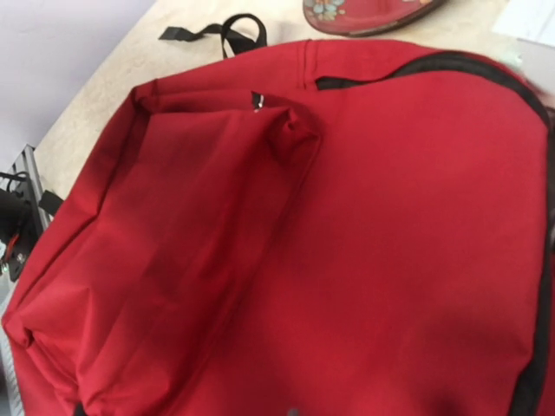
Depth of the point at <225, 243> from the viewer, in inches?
Close to 10.1 inches.
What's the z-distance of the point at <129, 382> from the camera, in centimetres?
22.5 centimetres or so.
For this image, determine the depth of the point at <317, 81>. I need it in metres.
The camera is 0.301 metres from the point at <317, 81>.
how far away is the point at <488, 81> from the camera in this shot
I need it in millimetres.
I'd estimate 189 millimetres.
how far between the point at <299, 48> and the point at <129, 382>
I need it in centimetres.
Somewhere around 24.7 centimetres.
